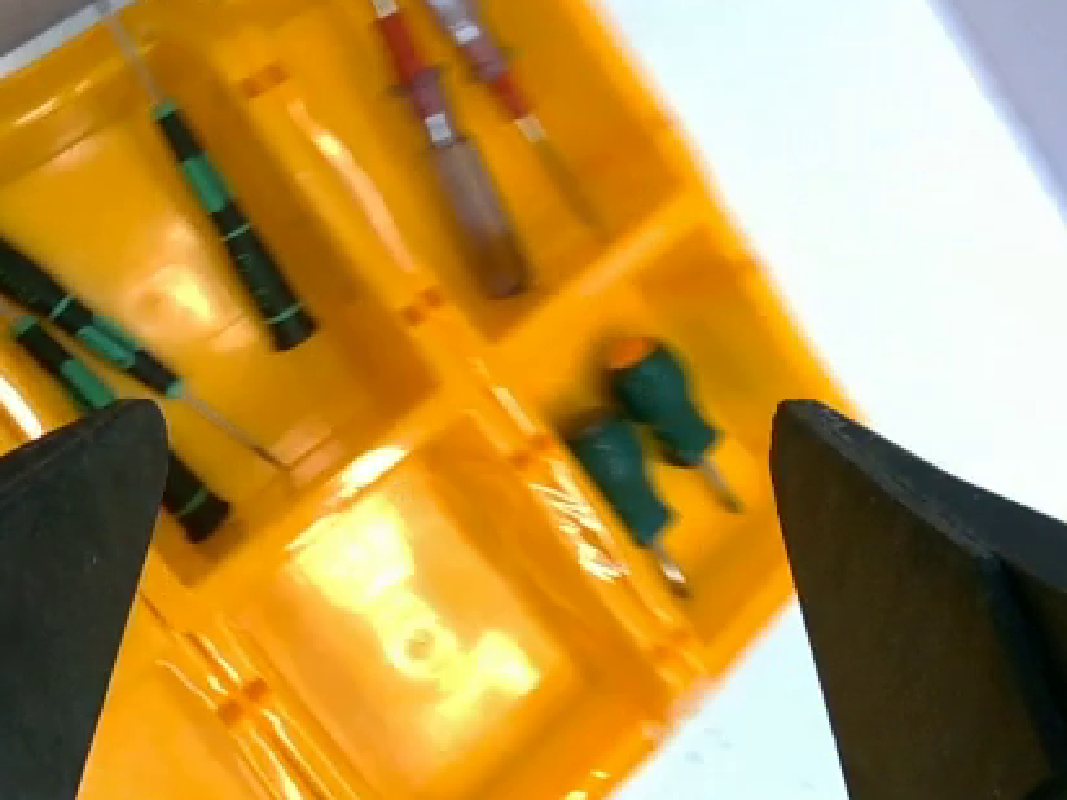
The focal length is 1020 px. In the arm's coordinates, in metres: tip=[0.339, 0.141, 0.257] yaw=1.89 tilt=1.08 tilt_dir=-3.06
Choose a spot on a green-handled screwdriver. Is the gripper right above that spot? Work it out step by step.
Green-handled screwdriver: pixel (195, 503)
Where the gripper would land: (225, 443)
Gap right in the picture ≈ -0.012 m
Gap up in the picture ≈ -0.020 m
Picture right, in the arm's axes = (cos(yaw), sin(yaw)) = (cos(1.89), sin(1.89)) = (-0.314, 0.949)
Picture up, in the arm's axes = (-sin(yaw), cos(yaw)) = (-0.949, -0.314)
Move = gap right × picture right + gap up × picture up = -0.012 × (-0.314, 0.949) + (-0.020) × (-0.949, -0.314) = (0.023, -0.005) m
Target = tip + move = (0.339, 0.141) + (0.023, -0.005) = (0.362, 0.136) m
Length of the move = √(0.023² + (-0.005)²) = 0.024 m
Lined up (within 0.02 m)? 0.024 ≥ 0.02, so no
